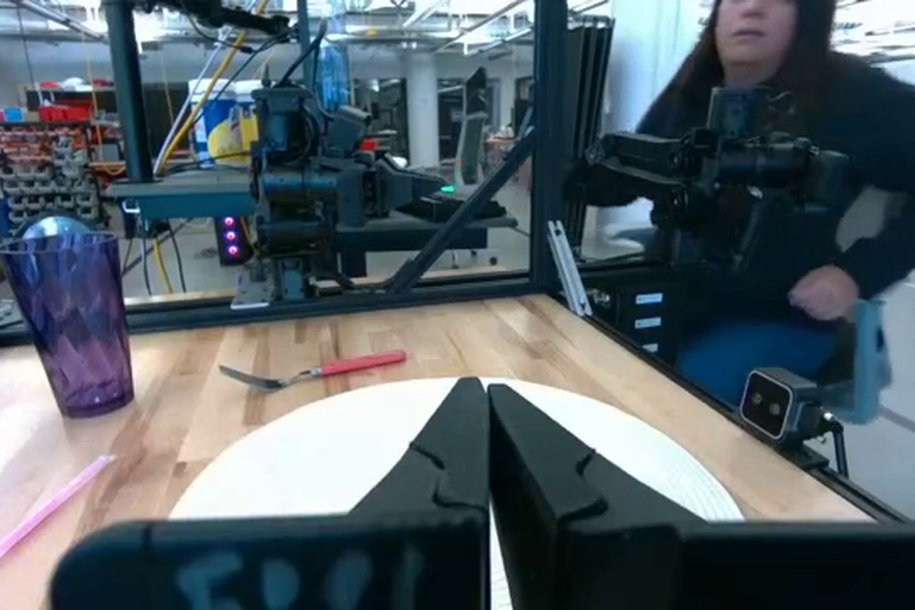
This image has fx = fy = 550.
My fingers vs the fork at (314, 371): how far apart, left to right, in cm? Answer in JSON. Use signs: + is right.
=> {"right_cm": -11.8}
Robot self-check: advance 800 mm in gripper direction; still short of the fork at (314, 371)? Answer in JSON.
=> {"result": false}
